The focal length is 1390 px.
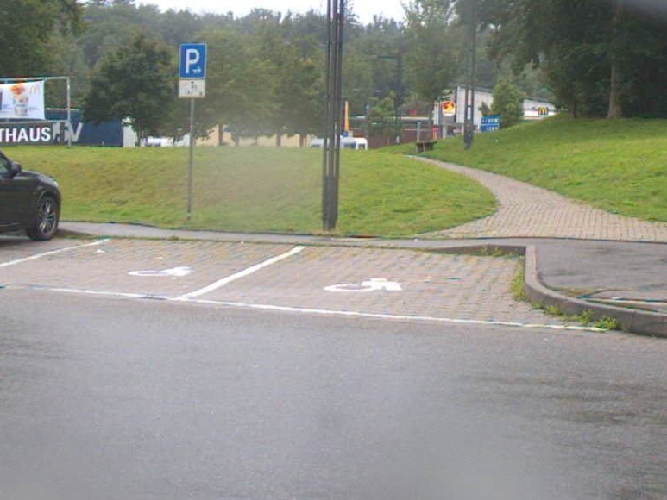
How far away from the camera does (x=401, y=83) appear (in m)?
75.0

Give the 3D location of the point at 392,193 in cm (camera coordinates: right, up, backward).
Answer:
(111, 102, -2619)

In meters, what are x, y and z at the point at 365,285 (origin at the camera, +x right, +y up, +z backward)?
(0.36, -0.38, -15.74)

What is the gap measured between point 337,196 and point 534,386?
17568mm

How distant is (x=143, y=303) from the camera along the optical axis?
1428 cm

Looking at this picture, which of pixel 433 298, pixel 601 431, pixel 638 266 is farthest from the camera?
pixel 638 266

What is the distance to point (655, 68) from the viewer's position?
4960cm

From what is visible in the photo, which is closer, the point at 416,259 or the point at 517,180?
the point at 416,259

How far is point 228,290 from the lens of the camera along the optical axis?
1578 centimetres

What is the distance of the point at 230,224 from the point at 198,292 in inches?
363

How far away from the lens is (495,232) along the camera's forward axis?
21.8 m

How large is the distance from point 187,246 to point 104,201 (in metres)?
8.71

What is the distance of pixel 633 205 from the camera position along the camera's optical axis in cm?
2451

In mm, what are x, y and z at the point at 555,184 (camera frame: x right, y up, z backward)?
(4927, 1376, -30747)

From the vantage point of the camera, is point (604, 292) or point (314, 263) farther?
point (314, 263)

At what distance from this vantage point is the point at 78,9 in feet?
183

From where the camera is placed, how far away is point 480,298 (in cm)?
1442

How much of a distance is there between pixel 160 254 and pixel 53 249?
2.62 m

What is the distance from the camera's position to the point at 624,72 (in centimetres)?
4545

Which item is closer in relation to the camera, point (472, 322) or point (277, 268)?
point (472, 322)

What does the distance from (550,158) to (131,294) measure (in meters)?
22.4

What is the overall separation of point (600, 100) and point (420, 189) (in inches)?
978

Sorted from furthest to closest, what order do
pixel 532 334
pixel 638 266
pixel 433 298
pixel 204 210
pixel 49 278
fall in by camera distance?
pixel 204 210
pixel 49 278
pixel 638 266
pixel 433 298
pixel 532 334
